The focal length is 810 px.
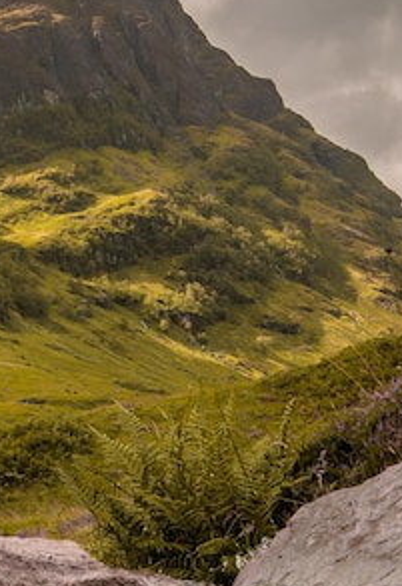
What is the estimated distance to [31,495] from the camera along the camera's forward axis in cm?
1996

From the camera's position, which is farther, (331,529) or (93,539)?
(93,539)

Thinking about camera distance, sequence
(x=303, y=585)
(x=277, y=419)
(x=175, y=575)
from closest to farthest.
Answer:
1. (x=303, y=585)
2. (x=175, y=575)
3. (x=277, y=419)

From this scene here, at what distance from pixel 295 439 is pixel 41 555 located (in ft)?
13.4

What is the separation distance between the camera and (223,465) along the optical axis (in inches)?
367

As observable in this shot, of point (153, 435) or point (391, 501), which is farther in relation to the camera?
point (153, 435)

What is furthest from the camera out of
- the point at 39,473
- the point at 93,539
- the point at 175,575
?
the point at 39,473

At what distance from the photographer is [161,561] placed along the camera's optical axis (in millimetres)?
9155

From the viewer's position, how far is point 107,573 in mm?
7296

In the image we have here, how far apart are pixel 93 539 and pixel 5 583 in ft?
14.8

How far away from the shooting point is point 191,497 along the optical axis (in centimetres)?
924

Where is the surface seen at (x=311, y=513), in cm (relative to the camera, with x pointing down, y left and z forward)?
(216, -107, 784)

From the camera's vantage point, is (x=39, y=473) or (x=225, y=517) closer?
(x=225, y=517)

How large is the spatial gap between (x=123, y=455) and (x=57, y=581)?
2.80 m

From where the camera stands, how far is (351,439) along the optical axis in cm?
988

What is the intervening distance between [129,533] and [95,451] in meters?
10.3

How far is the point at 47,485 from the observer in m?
20.2

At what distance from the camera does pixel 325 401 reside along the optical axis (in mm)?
14019

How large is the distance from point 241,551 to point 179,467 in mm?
1175

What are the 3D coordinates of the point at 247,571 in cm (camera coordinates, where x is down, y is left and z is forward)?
(275, -45, 780)

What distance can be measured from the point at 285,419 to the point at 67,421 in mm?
14449

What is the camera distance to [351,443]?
9.91 metres

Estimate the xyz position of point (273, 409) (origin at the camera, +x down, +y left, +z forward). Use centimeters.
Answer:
(234, -141, 1601)
